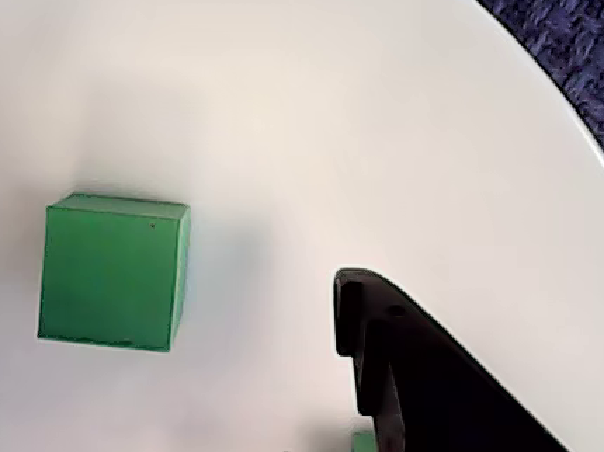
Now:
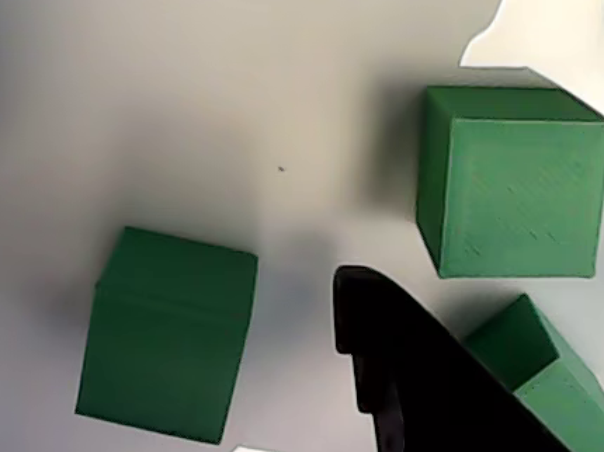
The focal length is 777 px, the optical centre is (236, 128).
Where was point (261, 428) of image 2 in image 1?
out of view
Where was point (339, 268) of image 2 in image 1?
on the gripper
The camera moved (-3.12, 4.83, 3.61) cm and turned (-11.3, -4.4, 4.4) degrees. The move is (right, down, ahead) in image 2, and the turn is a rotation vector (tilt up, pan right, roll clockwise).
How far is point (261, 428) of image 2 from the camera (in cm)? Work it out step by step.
Same point in image 1: out of view, so can't triangulate
Estimated depth ≈ 11.7 cm
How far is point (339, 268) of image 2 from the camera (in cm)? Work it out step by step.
Same point in image 1: it moves with the camera, so can't triangulate
Estimated depth ≈ 10.4 cm
